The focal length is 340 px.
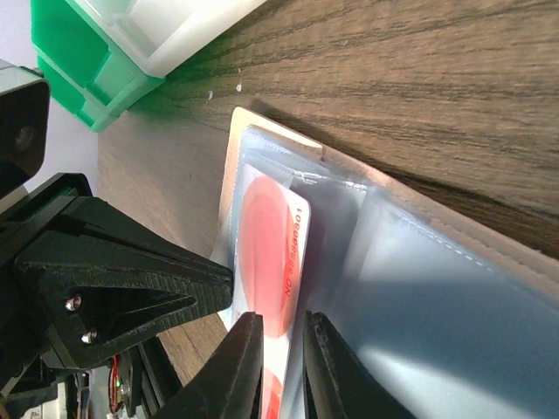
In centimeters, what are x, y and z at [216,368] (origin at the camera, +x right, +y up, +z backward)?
(-1.1, -2.9, -6.2)

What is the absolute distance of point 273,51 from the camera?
0.447 ft

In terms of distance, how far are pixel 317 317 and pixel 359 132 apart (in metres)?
0.054

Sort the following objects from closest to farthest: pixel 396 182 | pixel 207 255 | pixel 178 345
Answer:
1. pixel 396 182
2. pixel 207 255
3. pixel 178 345

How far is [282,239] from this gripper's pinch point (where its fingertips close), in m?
0.029

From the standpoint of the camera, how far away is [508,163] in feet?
0.224

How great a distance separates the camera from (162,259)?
0.470 ft

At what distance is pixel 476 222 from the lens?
0.241ft

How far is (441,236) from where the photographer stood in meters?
0.077

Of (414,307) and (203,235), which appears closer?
(414,307)

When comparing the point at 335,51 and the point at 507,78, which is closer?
the point at 507,78

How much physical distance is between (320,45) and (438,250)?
7.7 centimetres

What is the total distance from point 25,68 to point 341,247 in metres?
0.124

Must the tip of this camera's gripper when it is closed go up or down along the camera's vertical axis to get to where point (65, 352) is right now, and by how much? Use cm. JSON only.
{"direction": "down", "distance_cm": 2.8}

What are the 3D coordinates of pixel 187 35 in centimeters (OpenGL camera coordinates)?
(-3.3, 6.3, -12.2)

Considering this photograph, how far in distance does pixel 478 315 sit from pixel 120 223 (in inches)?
5.45

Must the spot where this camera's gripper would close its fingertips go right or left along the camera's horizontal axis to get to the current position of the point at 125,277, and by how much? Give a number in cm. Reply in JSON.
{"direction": "left", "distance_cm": 6.2}

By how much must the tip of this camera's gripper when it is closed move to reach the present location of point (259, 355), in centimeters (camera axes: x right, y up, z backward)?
(-0.6, -0.1, 1.3)

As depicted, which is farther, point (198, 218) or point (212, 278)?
point (198, 218)

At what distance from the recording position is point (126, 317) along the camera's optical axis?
0.524 ft

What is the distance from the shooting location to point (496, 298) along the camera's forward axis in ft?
0.215

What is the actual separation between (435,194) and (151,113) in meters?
0.267

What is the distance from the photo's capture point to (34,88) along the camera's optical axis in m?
0.116

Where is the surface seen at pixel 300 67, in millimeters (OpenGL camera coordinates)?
(8, 51, -123)

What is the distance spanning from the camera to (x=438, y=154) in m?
0.080

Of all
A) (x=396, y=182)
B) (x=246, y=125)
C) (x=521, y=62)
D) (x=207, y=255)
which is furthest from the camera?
(x=207, y=255)

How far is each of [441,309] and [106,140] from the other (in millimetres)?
512
